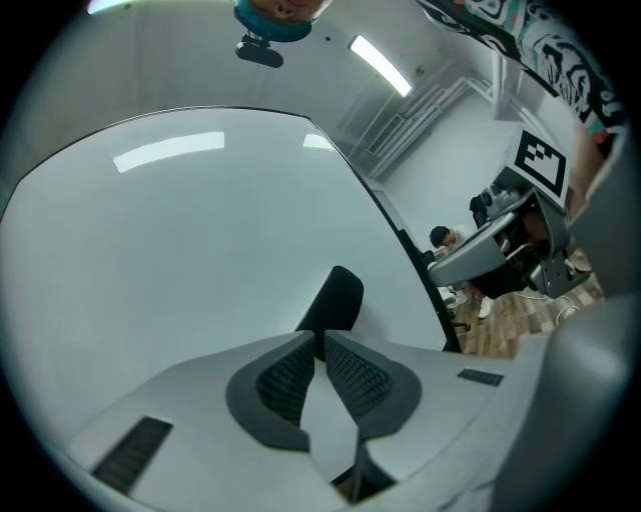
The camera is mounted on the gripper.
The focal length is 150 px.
> Estimate depth: the eraser located at (337, 299).
Its depth is about 16.4 cm.
> Please tell me the depth of pixel (395, 156) as seen from the camera.
262.0 cm, roughly.
> What's the z-distance of pixel (261, 278) from the camera?
It's 16.9 cm away.
> How far does the camera sit from pixel (292, 204)?
I'd say 23.9 cm.
> Please tell me the depth of pixel (259, 335) as seen from the camera.
Somewhere near 14.2 cm.
> I'd like the distance from the camera to pixel (301, 325).
About 14.7 cm from the camera.
> How far does the camera sit from pixel (432, 177)?
I'd estimate 235.9 cm.
> Camera distance of pixel (297, 210)?
Pixel (297, 210) sits about 23.8 cm away.
